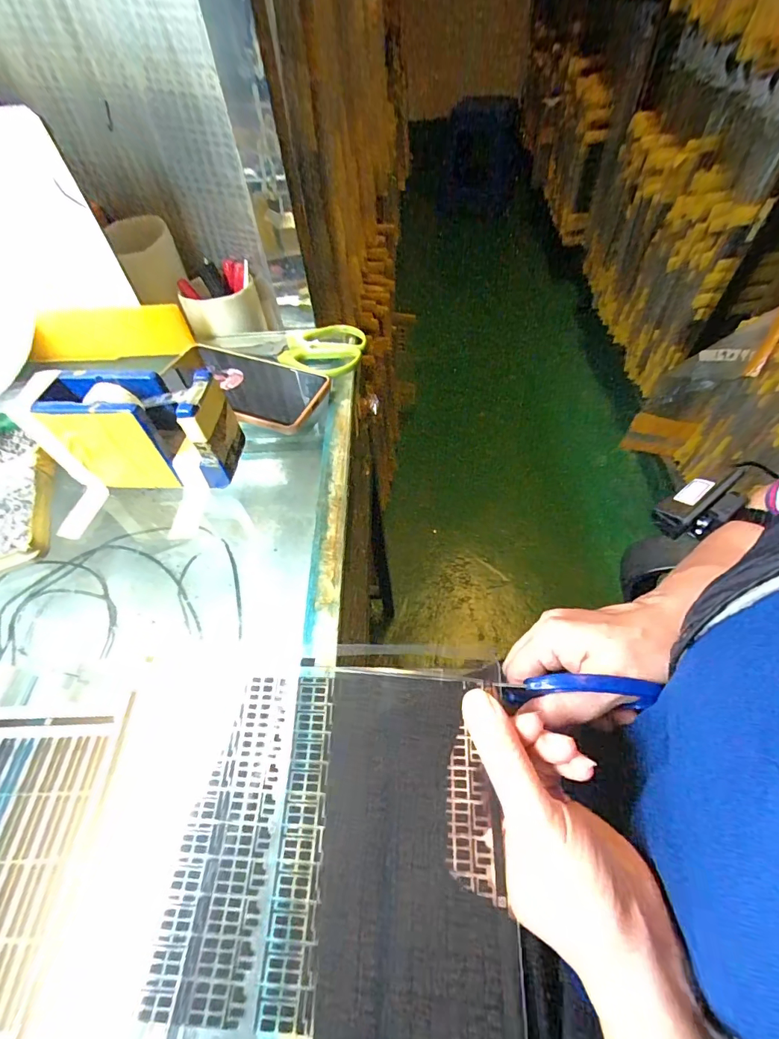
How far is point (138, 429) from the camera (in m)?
0.300
